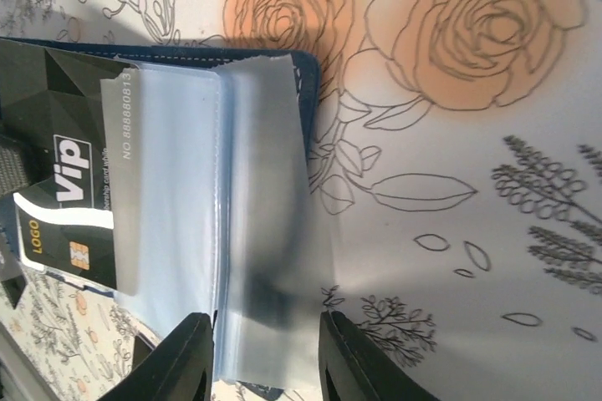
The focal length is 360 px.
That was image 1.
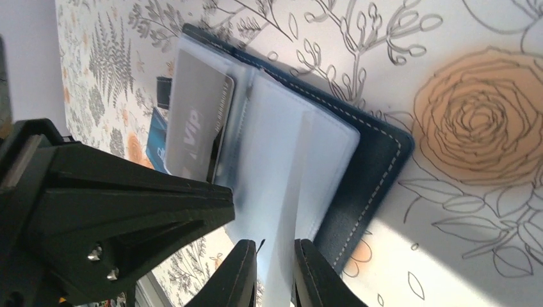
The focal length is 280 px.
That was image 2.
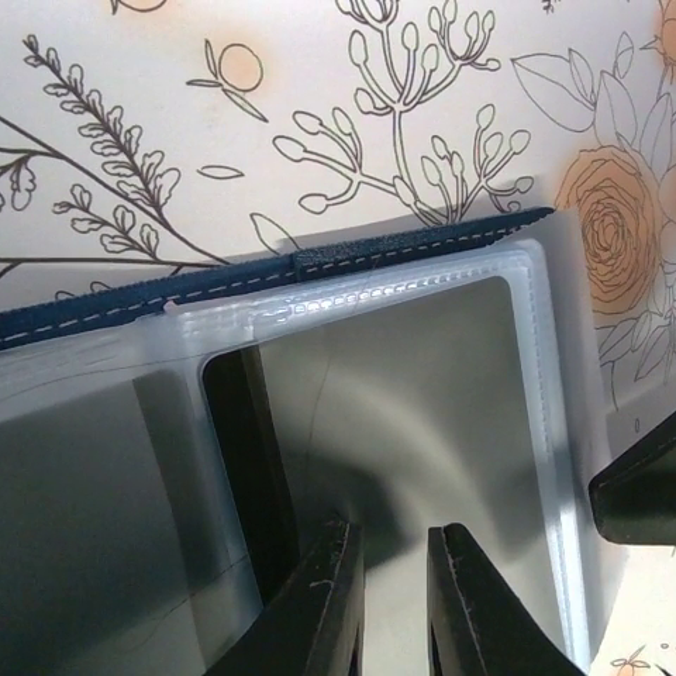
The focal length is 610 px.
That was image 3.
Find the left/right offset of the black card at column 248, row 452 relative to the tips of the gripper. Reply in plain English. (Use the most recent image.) The TCP must translate sideways to align with the black card at column 248, row 452, by 2.1 centimeters left.
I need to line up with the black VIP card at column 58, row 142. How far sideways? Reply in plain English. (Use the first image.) The left/right displacement of the black VIP card at column 58, row 142 relative to the tool tip is 7.5 centimeters left.
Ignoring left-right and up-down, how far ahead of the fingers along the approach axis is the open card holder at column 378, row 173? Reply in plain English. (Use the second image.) The along-axis distance from the fingertips to the open card holder at column 378, row 173 works out to 1.4 centimeters.
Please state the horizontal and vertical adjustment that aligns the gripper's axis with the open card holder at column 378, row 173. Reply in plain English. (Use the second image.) Getting the TCP in line with the open card holder at column 378, row 173 takes 3.5 centimeters right and 2.5 centimeters up.
